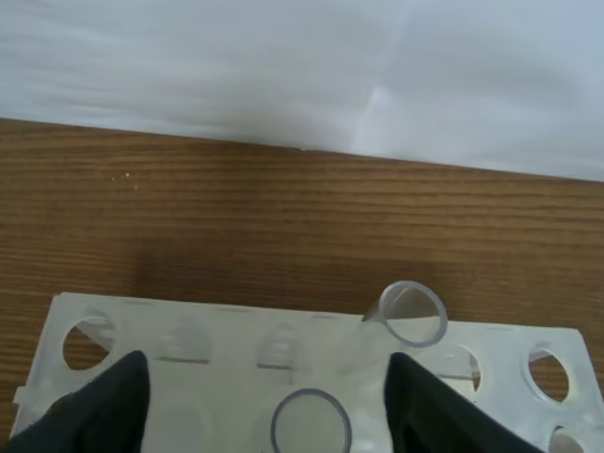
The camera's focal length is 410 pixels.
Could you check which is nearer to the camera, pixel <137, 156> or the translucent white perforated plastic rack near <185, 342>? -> translucent white perforated plastic rack near <185, 342>
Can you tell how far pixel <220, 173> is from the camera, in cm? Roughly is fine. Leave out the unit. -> 27
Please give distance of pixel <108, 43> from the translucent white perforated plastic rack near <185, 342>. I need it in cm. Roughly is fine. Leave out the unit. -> 18
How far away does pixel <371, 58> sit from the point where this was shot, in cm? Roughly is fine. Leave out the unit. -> 23
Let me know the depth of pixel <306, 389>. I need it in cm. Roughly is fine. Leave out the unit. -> 13
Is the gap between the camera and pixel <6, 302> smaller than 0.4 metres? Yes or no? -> yes
